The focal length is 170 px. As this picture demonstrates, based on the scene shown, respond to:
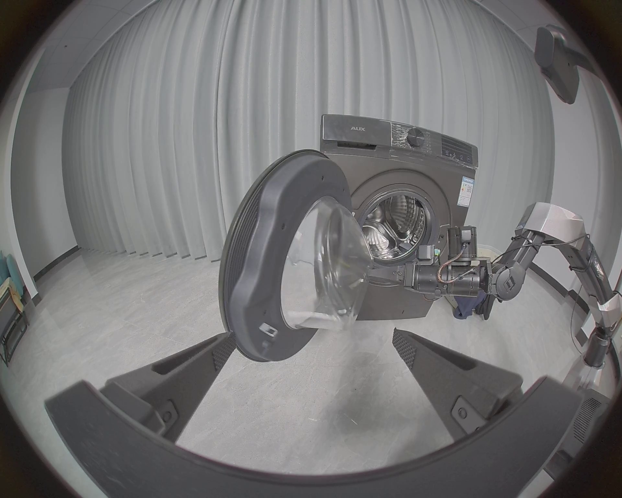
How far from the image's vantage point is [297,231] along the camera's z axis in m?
0.247

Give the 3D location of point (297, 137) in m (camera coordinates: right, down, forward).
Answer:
(-0.082, -0.674, 0.913)

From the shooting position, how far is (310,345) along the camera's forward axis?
0.661 metres

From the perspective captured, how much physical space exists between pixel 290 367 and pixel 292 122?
1258 millimetres

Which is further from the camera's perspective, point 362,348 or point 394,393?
point 362,348

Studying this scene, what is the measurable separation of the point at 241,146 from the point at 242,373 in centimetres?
119.5

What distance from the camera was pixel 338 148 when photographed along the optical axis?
0.465 m

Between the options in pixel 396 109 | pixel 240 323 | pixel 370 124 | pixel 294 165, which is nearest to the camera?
pixel 240 323

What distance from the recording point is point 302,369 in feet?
1.833

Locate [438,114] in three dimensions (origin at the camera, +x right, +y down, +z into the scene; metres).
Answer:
(0.815, -0.857, 0.732)

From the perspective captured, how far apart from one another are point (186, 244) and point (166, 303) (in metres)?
0.614

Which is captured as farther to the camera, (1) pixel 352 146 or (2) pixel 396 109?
(2) pixel 396 109

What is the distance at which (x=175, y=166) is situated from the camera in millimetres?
914

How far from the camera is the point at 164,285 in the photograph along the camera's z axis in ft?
3.071

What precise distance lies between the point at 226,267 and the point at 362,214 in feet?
1.554

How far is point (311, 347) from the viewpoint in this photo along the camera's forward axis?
2.136 ft

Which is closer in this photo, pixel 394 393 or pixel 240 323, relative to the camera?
pixel 240 323

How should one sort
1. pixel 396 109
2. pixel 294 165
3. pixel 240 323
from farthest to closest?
pixel 396 109 → pixel 294 165 → pixel 240 323

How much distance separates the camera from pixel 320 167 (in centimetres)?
27.2

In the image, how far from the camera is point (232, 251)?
192mm

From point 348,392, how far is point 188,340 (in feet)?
2.345

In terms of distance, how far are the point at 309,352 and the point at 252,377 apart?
24.2cm

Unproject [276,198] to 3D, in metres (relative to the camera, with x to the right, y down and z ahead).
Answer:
(-0.043, -0.063, 0.203)
